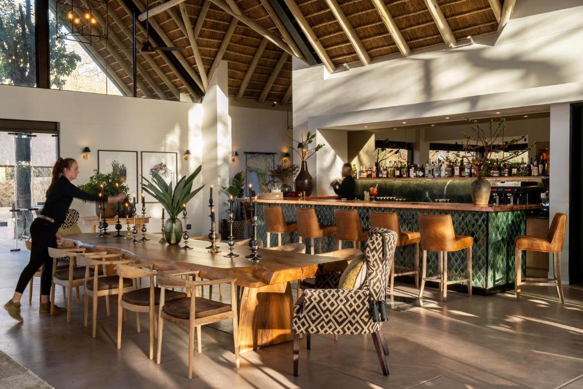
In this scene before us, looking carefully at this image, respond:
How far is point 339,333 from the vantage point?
3.98 m

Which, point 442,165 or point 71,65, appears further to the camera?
point 71,65

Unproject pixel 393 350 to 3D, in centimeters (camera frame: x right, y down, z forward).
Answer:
(86, 132, 459)

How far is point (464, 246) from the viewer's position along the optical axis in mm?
6469

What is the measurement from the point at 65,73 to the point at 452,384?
1106 cm

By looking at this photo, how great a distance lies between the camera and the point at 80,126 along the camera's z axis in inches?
482

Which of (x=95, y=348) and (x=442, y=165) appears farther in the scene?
(x=442, y=165)

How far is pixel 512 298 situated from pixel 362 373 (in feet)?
10.8

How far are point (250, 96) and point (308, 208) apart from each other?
8.65 m

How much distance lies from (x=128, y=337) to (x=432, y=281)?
3866mm

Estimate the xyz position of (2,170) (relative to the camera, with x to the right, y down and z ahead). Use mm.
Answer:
(-6143, -521, 11531)

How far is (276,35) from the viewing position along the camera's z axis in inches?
466

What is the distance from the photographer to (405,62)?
9641mm

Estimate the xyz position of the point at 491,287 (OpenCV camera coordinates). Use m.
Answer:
(2.49, 1.16, 6.77)

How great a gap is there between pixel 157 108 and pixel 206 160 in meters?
1.88

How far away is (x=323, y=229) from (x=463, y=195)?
323 centimetres

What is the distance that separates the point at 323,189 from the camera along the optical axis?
1120cm

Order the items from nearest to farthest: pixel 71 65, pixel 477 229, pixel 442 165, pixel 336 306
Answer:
1. pixel 336 306
2. pixel 477 229
3. pixel 442 165
4. pixel 71 65

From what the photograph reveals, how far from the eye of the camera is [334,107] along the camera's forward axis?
10.9 m

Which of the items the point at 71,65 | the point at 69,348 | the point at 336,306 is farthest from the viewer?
the point at 71,65

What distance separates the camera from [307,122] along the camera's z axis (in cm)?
1144

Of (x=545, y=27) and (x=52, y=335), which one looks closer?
(x=52, y=335)

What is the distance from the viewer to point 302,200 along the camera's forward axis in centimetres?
911
